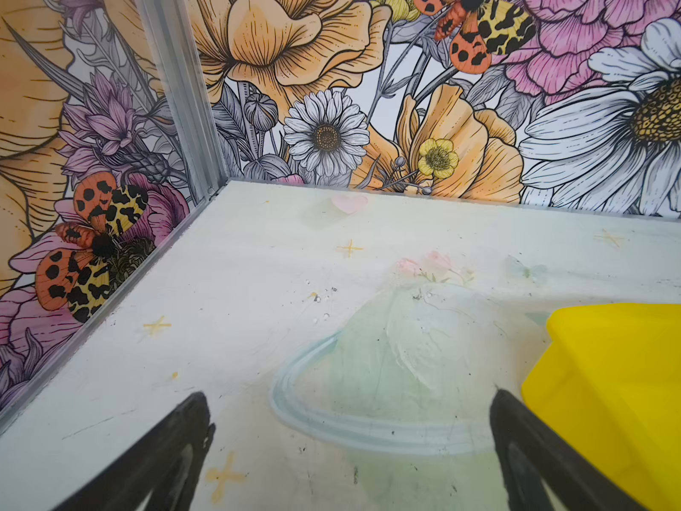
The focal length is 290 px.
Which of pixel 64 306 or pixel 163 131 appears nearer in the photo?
pixel 64 306

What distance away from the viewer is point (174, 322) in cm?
26.2

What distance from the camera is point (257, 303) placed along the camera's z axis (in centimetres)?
27.7

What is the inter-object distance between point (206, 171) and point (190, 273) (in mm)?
222

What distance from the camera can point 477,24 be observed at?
31.6 cm

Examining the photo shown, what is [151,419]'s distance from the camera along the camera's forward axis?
204 mm

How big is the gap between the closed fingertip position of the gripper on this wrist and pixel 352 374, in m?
0.136

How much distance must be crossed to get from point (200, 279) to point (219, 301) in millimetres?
39

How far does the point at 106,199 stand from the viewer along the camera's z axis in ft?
1.059

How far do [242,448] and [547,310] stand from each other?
28.2cm

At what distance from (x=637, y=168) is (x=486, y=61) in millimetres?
261

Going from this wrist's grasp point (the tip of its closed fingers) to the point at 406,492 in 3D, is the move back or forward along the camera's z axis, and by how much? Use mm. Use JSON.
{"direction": "forward", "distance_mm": 77}

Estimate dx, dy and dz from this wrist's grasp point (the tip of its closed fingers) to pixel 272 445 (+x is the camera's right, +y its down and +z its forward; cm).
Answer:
(-4.7, 6.7, 9.7)

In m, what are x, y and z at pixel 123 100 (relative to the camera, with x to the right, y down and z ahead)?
(-0.243, -0.163, 0.328)

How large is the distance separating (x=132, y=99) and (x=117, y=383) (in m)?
0.293

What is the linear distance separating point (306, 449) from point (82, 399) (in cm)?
16.4

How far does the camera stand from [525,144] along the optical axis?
384 mm

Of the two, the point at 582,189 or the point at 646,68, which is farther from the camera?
the point at 582,189

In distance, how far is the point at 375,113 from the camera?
0.397 metres

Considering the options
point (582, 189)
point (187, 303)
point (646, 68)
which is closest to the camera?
point (187, 303)

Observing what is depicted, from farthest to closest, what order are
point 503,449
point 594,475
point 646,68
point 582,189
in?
1. point 582,189
2. point 646,68
3. point 503,449
4. point 594,475

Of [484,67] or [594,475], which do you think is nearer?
[594,475]

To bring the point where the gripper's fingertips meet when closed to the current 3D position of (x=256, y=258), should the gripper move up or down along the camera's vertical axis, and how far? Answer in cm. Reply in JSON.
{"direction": "up", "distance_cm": 4.5}

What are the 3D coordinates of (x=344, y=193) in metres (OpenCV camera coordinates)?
(0.007, -0.086, 0.424)

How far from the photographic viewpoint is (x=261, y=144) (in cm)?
45.5

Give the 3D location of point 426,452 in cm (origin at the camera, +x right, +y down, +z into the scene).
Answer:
(5.6, 11.9, 18.7)

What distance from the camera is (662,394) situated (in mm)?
205
